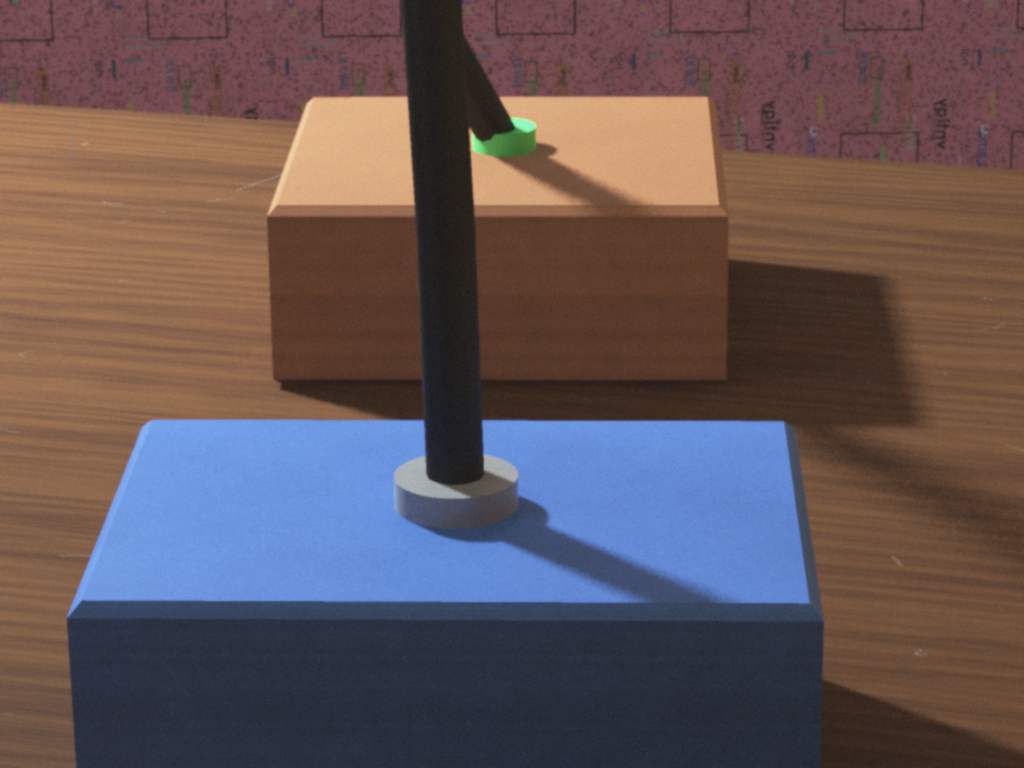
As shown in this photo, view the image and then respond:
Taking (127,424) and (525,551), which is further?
(127,424)

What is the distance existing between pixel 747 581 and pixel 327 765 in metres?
0.068

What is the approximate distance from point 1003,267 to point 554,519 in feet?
0.955

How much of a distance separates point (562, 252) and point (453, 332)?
0.612 feet

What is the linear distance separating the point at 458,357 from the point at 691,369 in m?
0.197

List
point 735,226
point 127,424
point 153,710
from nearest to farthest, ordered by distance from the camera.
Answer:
point 153,710, point 127,424, point 735,226

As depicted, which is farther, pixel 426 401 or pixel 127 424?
pixel 127 424

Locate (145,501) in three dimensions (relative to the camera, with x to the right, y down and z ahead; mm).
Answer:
(-58, 19, 495)

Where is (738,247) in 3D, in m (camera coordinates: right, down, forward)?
(0.055, -0.033, 0.768)

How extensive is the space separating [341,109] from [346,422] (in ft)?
0.728

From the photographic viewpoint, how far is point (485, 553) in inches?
18.68

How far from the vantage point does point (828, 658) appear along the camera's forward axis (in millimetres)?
547

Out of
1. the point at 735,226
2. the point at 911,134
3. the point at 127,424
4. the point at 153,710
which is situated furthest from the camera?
the point at 911,134

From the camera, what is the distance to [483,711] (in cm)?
46.2

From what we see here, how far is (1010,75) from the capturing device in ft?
11.678

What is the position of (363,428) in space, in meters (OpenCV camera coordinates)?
(-0.025, 0.007, 0.525)

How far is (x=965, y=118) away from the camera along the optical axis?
11.732 feet

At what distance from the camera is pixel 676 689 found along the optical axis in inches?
18.09

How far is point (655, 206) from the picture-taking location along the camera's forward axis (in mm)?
663

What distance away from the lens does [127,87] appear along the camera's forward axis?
11.647 ft

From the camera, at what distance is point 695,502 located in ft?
1.617
